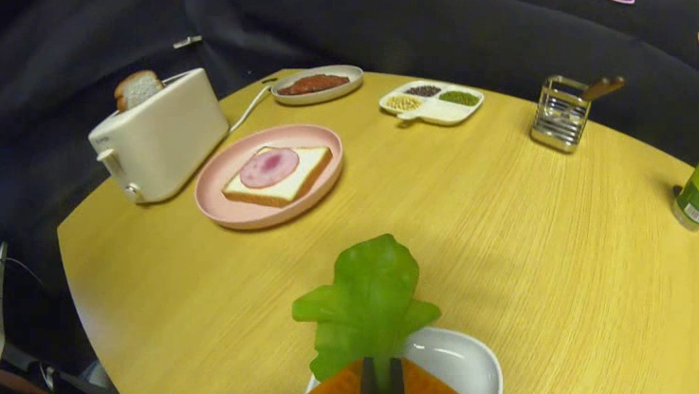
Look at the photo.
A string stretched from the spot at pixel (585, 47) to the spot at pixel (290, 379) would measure 69.8 cm.
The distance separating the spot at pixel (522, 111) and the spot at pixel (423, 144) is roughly 21.6 cm.
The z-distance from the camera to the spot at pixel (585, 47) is 37.6 cm.
